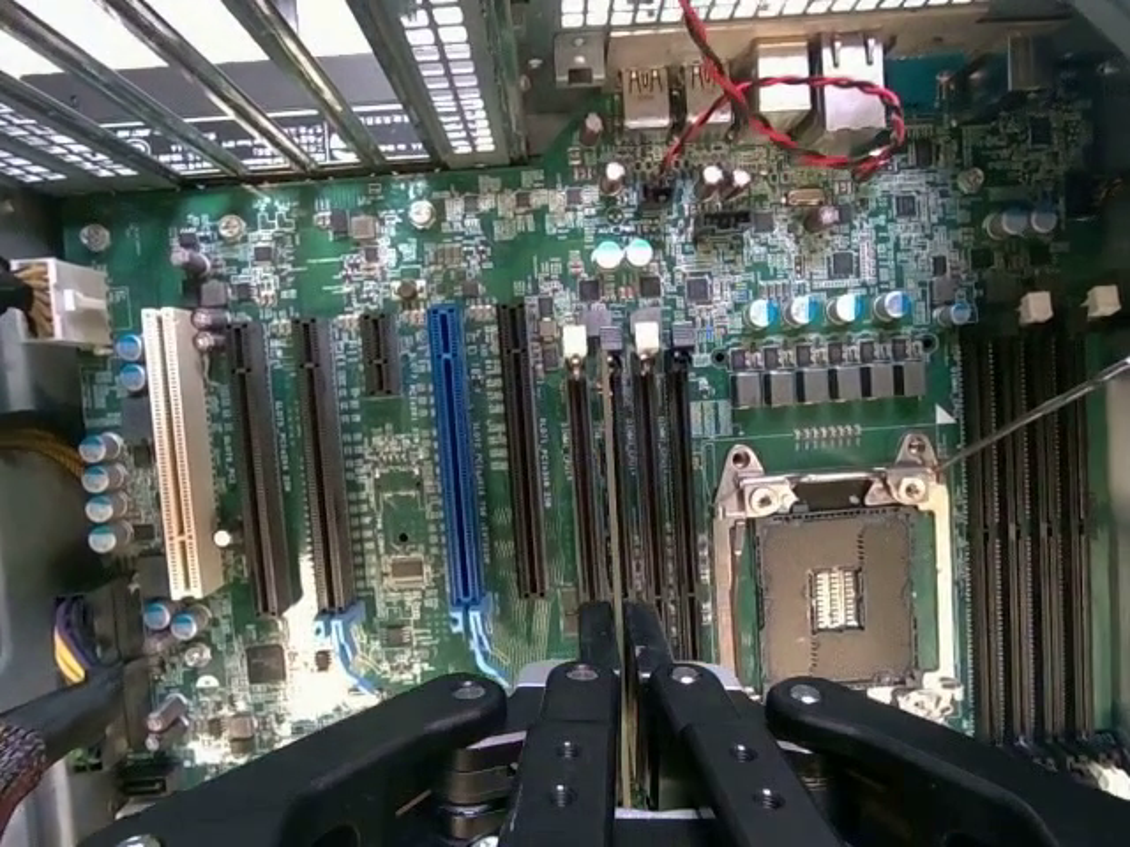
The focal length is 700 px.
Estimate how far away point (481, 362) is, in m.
0.217
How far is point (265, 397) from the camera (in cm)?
21.3
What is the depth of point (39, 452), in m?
0.201
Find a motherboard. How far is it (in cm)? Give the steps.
Location: (429, 413)
Edge pixels: (123, 452), (965, 394)
Size in pixels = sqrt((965 - 123)**2 + (452 - 394)**2) = 844 px
True size ~ 26.7 cm
Distance from the camera = focal length * true size / size in pixels = 700 * 26.7 / 844 = 22.1 cm
